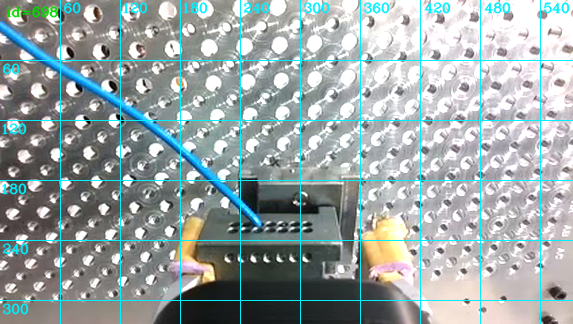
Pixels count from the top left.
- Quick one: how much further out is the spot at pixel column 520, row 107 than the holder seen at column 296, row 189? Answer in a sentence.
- From the camera, the spot at pixel column 520, row 107 is more distant than the holder seen at column 296, row 189 by 4.4 inches.
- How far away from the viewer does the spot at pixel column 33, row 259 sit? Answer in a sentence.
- The spot at pixel column 33, row 259 lies at roughly 11.3 inches from the camera.
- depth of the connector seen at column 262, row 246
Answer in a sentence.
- Relative to the camera, the connector seen at column 262, row 246 sits at a depth of 5.3 inches.
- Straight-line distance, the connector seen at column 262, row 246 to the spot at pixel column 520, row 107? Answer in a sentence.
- Measured in 3D, the distance from the connector seen at column 262, row 246 to the spot at pixel column 520, row 107 is 8.6 inches.
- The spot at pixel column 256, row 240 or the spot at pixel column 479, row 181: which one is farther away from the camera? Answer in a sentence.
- Seen from the camera, of the spot at pixel column 256, row 240 and the spot at pixel column 479, row 181 the further one is the spot at pixel column 479, row 181.
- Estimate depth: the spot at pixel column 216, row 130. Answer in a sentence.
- Seen from the camera, the spot at pixel column 216, row 130 lies at a depth of 10.3 inches.
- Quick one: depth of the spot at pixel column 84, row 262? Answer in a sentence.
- The depth of the spot at pixel column 84, row 262 is 11.3 inches.
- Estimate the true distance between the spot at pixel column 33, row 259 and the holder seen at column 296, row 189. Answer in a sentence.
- A straight line from the spot at pixel column 33, row 259 to the holder seen at column 296, row 189 would be 9.1 inches long.
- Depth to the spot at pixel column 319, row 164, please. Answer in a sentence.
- Looking through the camera, the spot at pixel column 319, row 164 is about 10.9 inches away.
